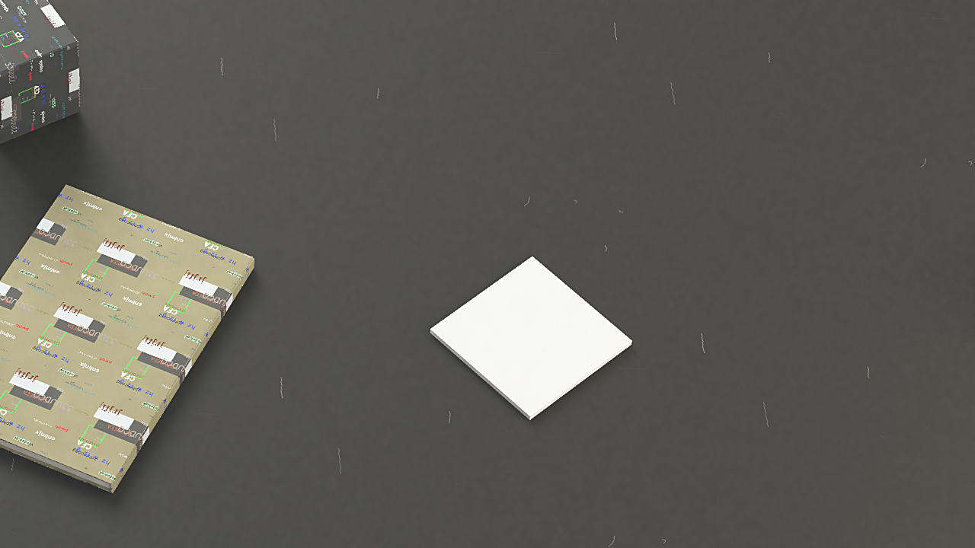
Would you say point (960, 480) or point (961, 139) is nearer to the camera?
point (960, 480)

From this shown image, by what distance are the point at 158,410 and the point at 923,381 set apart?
0.512 metres

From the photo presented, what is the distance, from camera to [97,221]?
236.1cm

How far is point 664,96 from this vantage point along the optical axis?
2484 mm

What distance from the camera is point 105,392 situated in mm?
2272

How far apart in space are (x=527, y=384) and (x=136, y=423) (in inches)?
10.24

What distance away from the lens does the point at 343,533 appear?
87.78 inches

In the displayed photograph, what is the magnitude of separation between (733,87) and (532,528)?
0.416 meters

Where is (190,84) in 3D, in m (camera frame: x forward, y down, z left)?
(2.458, -0.134, 0.209)

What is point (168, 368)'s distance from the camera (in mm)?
2288

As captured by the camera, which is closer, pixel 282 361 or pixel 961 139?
pixel 282 361

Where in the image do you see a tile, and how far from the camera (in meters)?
(531, 337), 2.334 meters

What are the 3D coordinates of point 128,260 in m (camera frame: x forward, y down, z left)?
(2.342, -0.009, 0.241)

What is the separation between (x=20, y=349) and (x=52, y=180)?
0.512ft

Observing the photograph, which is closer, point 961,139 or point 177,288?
point 177,288

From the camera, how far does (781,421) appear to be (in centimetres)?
231.1

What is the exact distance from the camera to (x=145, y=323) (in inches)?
90.94

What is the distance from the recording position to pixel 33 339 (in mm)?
2295
